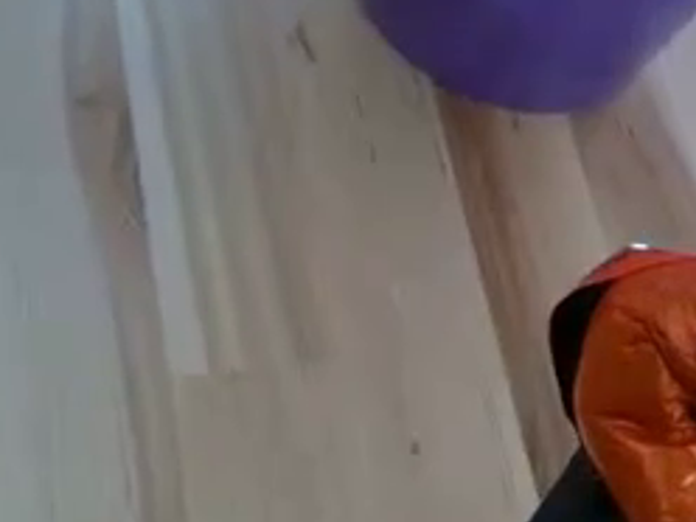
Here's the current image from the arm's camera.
Q1. I'd like the distance from the camera to the orange-red wrapped candy at (691, 399). Give it in meters. Tell me briefly.
A1. The camera is separated from the orange-red wrapped candy at (691, 399) by 0.076 metres.

Q2. Is the camera more than 0.15 metres away from pixel (256, 9)? True or false?
A2. true

Q3. Between pixel (282, 506) and the orange-red wrapped candy at (691, 399), what's the distance, in meters? Tell me briefly.
A3. Measured in 3D, the distance from pixel (282, 506) to the orange-red wrapped candy at (691, 399) is 0.172 metres.

Q4. Depth estimate for pixel (545, 413), please. Give it in meters. Tell me briefly.
A4. Along the camera's viewing axis, pixel (545, 413) is 0.255 metres out.

Q5. Please report the distance between the lens and pixel (282, 506). Give it in meters. Tell me briefly.
A5. Pixel (282, 506) lies at roughly 0.234 metres from the camera.

Q6. I want to know how far pixel (51, 262) is from the camera. Give it in meters. Tell me briefly.
A6. The range from the camera to pixel (51, 262) is 0.256 metres.

Q7. How far from the camera would you say pixel (425, 166) is, in meters? Tell me briefly.
A7. The distance from the camera to pixel (425, 166) is 0.286 metres.

Q8. Which sits in front relative to the camera, pixel (209, 1) or pixel (85, 318)? Tell me briefly.
A8. For pixel (209, 1) versus pixel (85, 318), closer to the camera is pixel (85, 318).

